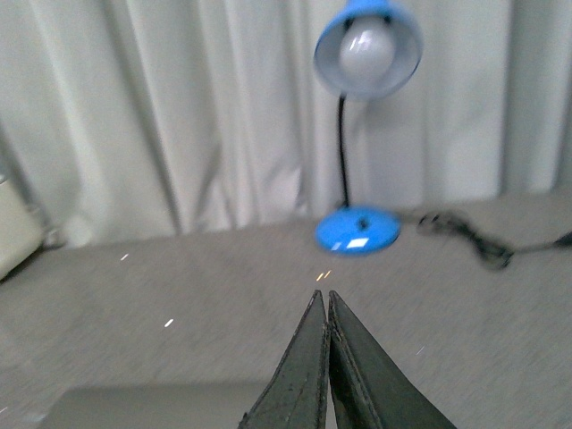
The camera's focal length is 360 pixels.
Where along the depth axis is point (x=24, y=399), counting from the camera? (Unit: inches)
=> ~16.3 in.
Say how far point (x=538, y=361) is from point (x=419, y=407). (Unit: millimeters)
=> ~366 mm.
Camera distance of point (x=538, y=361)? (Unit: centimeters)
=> ~33.7 cm.
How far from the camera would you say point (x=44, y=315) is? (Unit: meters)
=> ~0.555 m.
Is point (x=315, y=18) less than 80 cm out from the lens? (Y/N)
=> Y.
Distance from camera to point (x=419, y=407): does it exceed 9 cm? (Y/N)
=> N.
